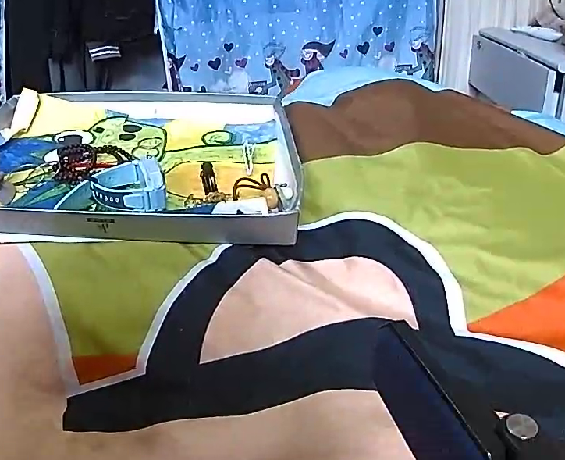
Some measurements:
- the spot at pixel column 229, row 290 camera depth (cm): 37.8
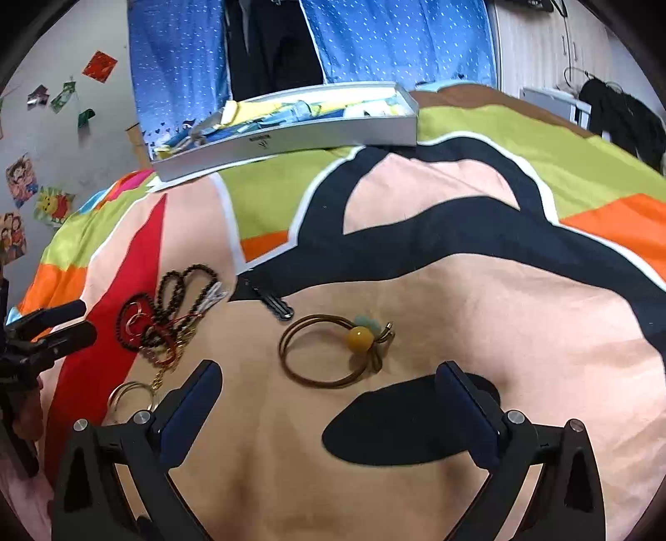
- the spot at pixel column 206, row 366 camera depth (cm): 9.8
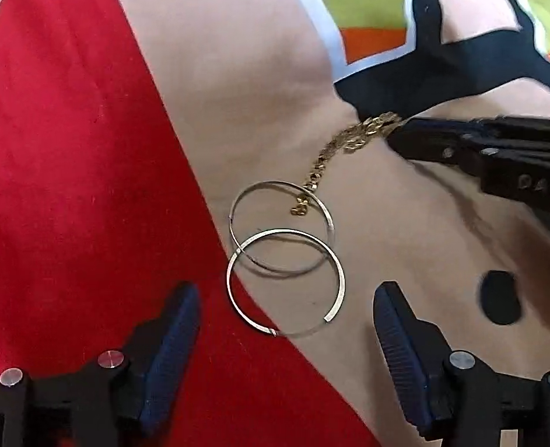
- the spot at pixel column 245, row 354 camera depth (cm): 11.2
